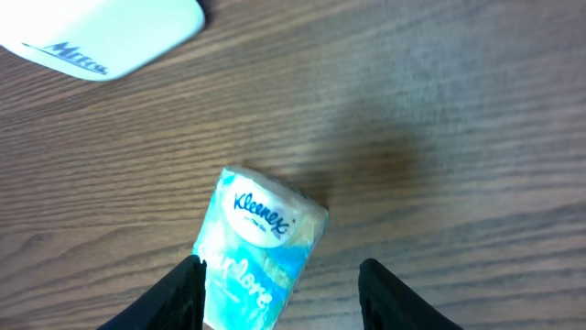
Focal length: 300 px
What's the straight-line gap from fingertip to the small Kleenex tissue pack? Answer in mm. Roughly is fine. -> approximately 37 millimeters
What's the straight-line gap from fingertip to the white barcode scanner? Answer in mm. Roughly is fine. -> approximately 145 millimeters
